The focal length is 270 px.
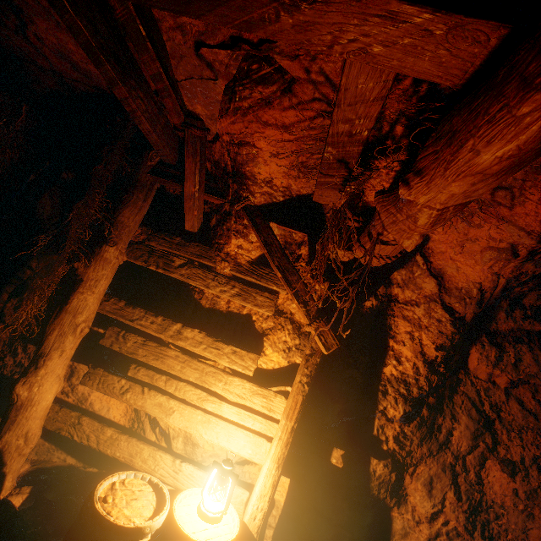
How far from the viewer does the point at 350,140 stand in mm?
1938

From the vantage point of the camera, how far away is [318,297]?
3.07m

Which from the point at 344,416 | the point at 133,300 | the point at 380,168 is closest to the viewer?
the point at 380,168

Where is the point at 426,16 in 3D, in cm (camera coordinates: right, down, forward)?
(59, -96, 102)

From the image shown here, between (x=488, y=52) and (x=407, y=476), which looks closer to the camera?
(x=488, y=52)

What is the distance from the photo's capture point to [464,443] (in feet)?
10.3

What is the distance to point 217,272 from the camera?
3.29 meters

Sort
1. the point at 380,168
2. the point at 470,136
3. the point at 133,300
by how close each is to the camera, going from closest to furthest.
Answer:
the point at 470,136 < the point at 380,168 < the point at 133,300

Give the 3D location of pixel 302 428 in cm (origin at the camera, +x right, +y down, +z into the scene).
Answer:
(34, 170, 292)

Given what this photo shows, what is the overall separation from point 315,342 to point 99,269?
8.28 ft

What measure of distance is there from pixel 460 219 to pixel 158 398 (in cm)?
367

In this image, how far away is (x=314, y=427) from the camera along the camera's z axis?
2912 mm

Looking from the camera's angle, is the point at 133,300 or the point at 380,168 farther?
the point at 133,300

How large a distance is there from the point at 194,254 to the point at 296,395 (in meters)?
1.97

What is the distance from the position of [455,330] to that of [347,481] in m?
2.12

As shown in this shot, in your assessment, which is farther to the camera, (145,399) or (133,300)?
(133,300)

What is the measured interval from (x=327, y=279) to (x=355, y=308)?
446mm

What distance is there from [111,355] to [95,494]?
1.81 m

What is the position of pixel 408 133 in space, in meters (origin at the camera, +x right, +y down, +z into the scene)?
(1.03, -1.01, 2.01)

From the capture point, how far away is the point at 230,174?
300 cm

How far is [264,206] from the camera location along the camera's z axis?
3000 millimetres

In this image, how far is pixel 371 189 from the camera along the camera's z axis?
8.25 feet

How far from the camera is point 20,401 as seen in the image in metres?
2.74
